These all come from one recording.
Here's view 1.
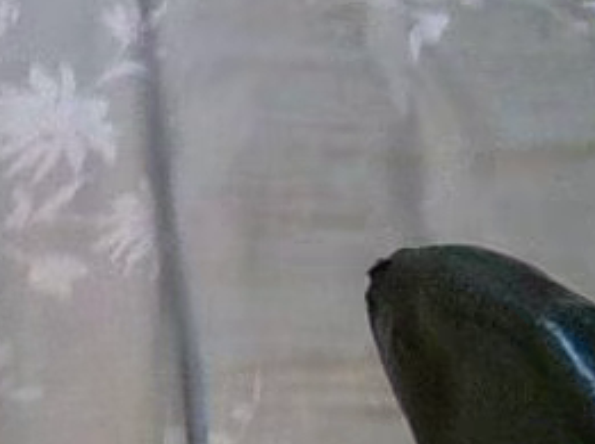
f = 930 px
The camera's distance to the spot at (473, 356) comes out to 3.4 inches.
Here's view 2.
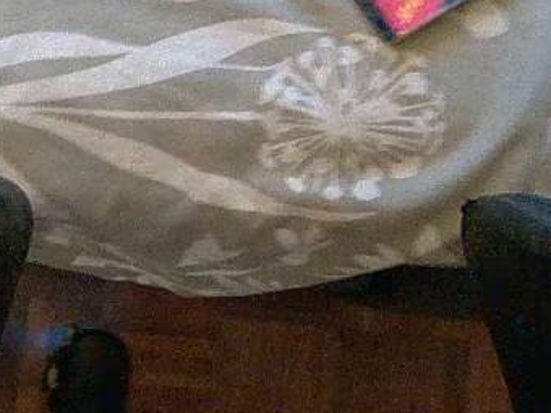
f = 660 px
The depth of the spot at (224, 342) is 27.1 inches.
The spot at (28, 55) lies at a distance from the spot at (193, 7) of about 2.9 inches.
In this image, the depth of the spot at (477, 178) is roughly 12.3 inches.
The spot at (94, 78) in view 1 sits 20.6 inches from the camera.
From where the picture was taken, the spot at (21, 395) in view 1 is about 15.0 inches away.
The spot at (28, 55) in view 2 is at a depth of 10.5 inches.
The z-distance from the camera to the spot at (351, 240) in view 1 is 18.3 inches.
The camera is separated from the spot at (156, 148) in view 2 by 11.5 inches.
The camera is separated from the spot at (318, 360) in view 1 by 16.3 inches.
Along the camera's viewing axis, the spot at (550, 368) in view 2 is 3.3 inches out.
